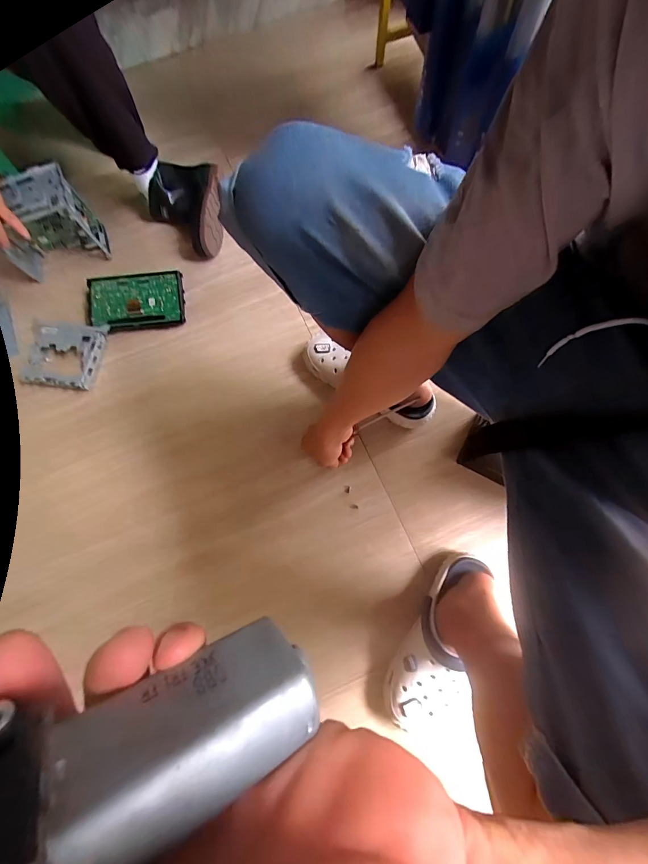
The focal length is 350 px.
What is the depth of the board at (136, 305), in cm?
75.7
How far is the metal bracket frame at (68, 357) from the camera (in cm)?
73.6
